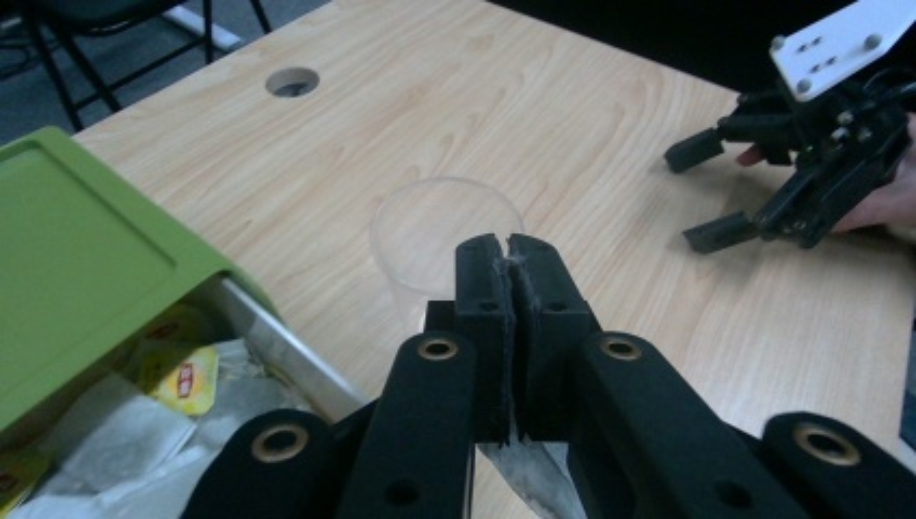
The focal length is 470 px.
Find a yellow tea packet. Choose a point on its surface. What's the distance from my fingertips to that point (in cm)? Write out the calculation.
Where the fingertips would meet: pixel (498, 290), depth ≈ 11.4 cm
Yellow tea packet: pixel (180, 368), depth ≈ 20.0 cm
Ahead = object depth − fingertip depth = 20.0 − 11.4 = 8.6 cm
Right of the fingertips ≈ -12.9 cm
Down from the fingertips ≈ 3.9 cm
Distance = √(ahead² + right² + down²) = √(8.6² + (-12.9)² + 3.9²) = 16.0 cm
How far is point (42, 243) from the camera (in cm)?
16.5
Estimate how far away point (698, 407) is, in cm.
6.0
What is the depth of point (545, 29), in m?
0.51
